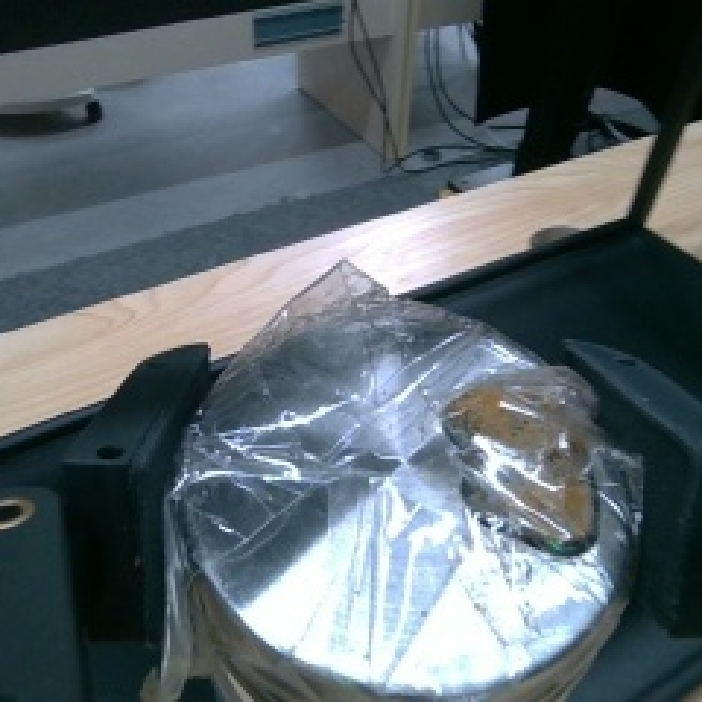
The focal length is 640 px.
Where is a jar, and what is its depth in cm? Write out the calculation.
Location: (402, 513)
Opposite edges: (179, 482), (642, 482)
Apparent span = 642 - 179 = 463 px
True span ≈ 5.7 cm
Distance from the camera = focal length · true span / apparent span = 640 · 5.7 / 463 = 7.9 cm
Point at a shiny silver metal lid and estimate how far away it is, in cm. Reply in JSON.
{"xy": [387, 571], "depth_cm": 6.9}
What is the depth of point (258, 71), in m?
2.431
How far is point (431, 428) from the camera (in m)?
0.078
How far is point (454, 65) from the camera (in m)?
2.038
